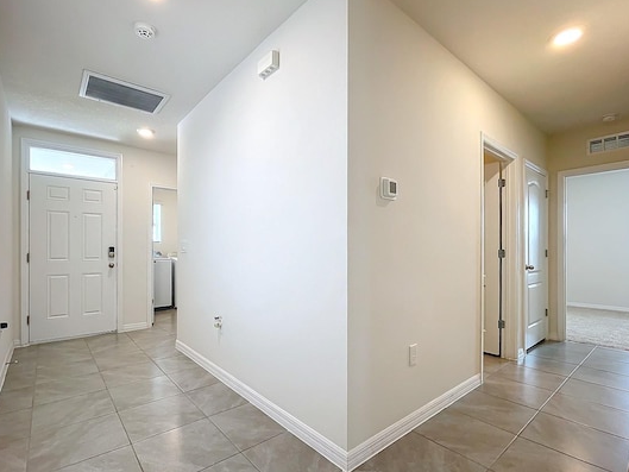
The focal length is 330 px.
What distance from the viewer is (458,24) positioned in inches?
87.6

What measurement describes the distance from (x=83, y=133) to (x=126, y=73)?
6.06 feet

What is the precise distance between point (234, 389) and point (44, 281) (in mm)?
3020

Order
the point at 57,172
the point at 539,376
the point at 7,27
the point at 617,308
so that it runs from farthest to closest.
the point at 617,308 → the point at 57,172 → the point at 539,376 → the point at 7,27

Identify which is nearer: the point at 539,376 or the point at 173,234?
the point at 539,376

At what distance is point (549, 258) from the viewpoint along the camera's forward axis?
4.23 meters

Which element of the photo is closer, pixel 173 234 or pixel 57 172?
pixel 57 172

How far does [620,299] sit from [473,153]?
5.88 meters

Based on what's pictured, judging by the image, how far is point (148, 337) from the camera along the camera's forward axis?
4.09 meters

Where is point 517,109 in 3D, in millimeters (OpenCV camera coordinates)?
(2037, -1259, 3519)

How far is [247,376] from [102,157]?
3.68m

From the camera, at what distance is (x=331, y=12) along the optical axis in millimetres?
1839

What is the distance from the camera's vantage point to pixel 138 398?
7.69 feet

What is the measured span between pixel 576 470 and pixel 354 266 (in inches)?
59.6

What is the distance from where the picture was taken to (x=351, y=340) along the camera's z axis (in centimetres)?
169

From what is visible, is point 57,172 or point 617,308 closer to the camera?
point 57,172

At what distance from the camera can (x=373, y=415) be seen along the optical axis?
5.92 feet

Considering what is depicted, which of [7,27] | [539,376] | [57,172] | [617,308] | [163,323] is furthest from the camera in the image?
[617,308]

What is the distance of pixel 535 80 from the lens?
2.96m

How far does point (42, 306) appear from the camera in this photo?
3787mm

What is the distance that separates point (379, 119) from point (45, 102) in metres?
3.32

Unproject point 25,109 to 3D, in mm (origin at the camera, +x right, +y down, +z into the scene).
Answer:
(-2991, -1296, 3340)

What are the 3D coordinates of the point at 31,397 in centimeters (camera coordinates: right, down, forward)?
(-214, 122, 233)
